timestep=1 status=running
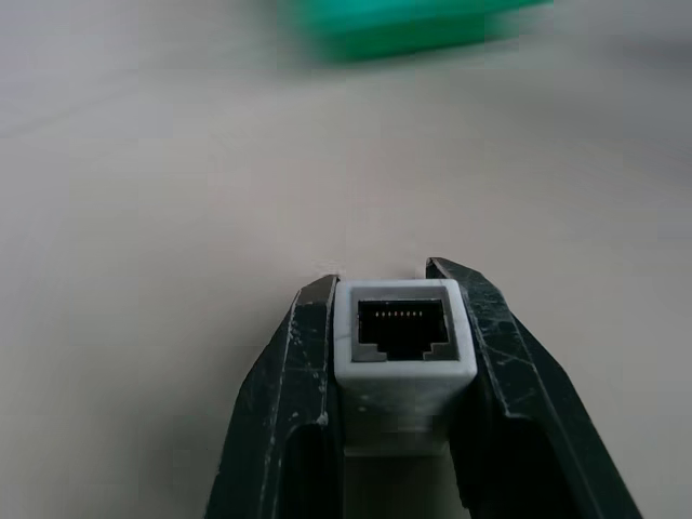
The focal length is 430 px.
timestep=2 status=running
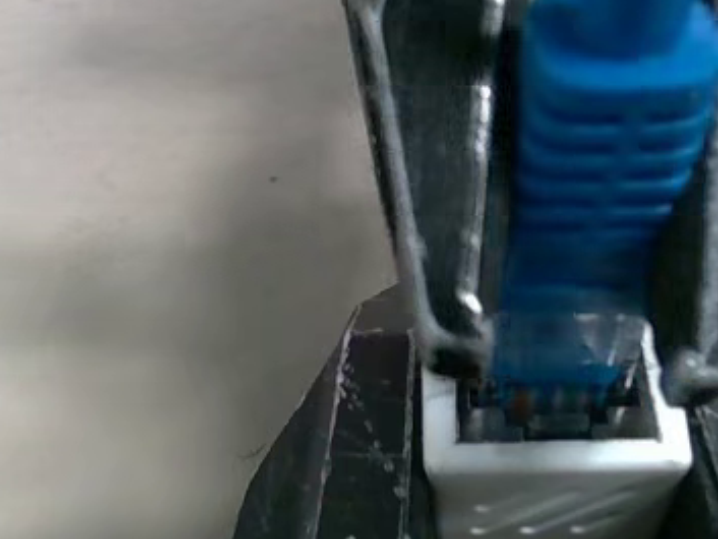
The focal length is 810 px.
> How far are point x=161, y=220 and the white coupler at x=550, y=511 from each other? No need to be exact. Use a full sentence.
Going straight from point x=161, y=220 to the white coupler at x=550, y=511 covers 3 inches.
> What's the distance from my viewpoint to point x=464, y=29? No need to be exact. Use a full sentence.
In camera coordinates, point x=464, y=29 has a depth of 2 inches.
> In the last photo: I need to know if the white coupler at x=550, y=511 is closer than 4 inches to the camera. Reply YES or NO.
YES
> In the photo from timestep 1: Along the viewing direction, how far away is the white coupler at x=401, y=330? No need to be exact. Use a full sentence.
The white coupler at x=401, y=330 is at a depth of 3 inches.
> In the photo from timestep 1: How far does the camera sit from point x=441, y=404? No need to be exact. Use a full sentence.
The camera sees point x=441, y=404 at a depth of 3 inches.
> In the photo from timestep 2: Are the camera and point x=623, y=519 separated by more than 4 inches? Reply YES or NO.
NO
